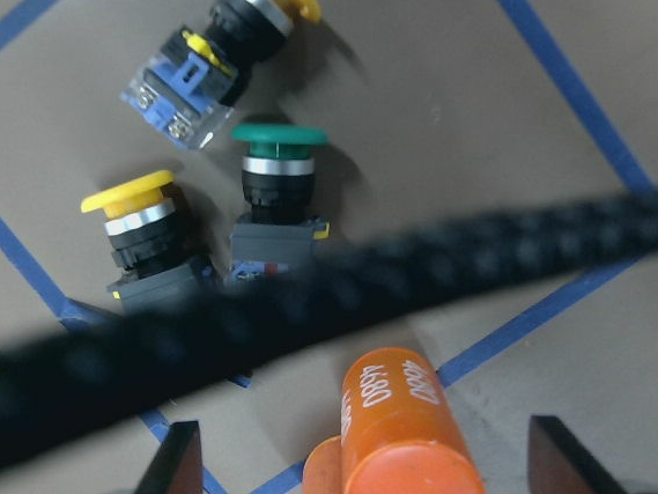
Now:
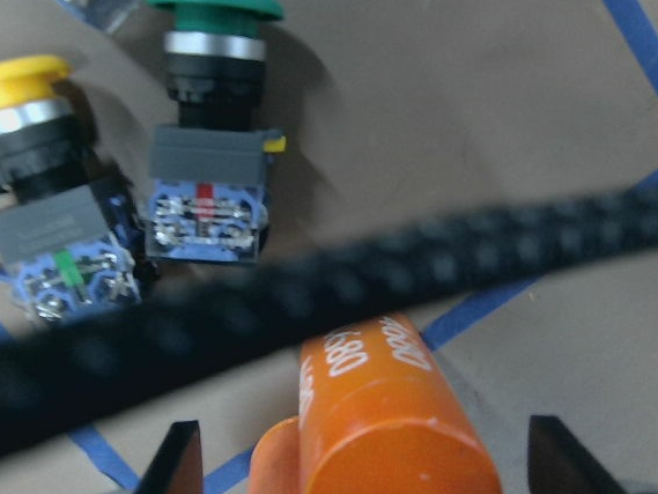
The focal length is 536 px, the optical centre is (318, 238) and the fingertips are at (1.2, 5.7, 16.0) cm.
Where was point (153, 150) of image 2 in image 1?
[234, 240]
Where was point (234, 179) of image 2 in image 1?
[292, 260]
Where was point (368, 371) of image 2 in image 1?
[391, 404]
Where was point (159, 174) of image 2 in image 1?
[238, 256]
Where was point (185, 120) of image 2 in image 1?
[257, 217]
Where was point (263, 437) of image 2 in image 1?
[313, 451]
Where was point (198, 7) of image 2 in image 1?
[267, 143]
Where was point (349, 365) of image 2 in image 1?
[378, 398]
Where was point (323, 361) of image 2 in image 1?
[358, 395]
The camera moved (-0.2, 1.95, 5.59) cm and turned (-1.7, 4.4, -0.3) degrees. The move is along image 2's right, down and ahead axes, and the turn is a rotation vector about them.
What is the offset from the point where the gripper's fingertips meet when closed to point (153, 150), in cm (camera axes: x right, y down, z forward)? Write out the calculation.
Same point in image 1: (234, 240)
Lens distortion: small
Corrected for the turn = (234, 240) rotated by (1.7, -4.4, 0.3) degrees = (191, 223)
Disparity in y = 223 - 150 = 73 px
Pixels from centre = 223 - 238 = -15 px
Depth = (focal length · move down - pixels from centre · move ahead) / disparity = (536 · 1.95 - (-15) · 5.59) / 73 = (1045.2 - (-83.85)) / 73 = 1129.05 / 73 = 15.5 cm
Right of the camera = (x - centre x) · depth / focal length = (153 - 318) · 15.5 / 536 = -4.8 cm
Down from the camera = (y - centre y) · depth / focal length = (150 - 238) · 15.5 / 536 = -2.5 cm
Offset = (right, down, depth) - fingertips = (-4.8, -2.5, 15.5) - (1.2, 5.7, 16.0) = (-6.0, -8.2, -0.5) cm
Would closing now pinch that exact spot? no
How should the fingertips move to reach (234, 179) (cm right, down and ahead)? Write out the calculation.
Same point in image 1: (292, 260)
Lens distortion: small
Corrected for the turn = (292, 260) rotated by (1.7, -4.4, 0.3) degrees = (250, 244)
Disparity in y = 244 - 179 = 65 px
Pixels from centre = 244 - 238 = 6 px
Depth = (focal length · move down - pixels from centre · move ahead) / disparity = (536 · 1.95 - 6 · 5.59) / 65 = (1045.2 - 33.54) / 65 = 1011.66 / 65 = 15.6 cm
Right of the camera = (x - centre x) · depth / focal length = (234 - 318) · 15.6 / 536 = -2.4 cm
Down from the camera = (y - centre y) · depth / focal length = (179 - 238) · 15.6 / 536 = -1.7 cm
Offset = (right, down, depth) - fingertips = (-2.4, -1.7, 15.6) - (1.2, 5.7, 16.0) = (-3.6, -7.4, -0.4) cm
Would closing now pinch that exact spot? no
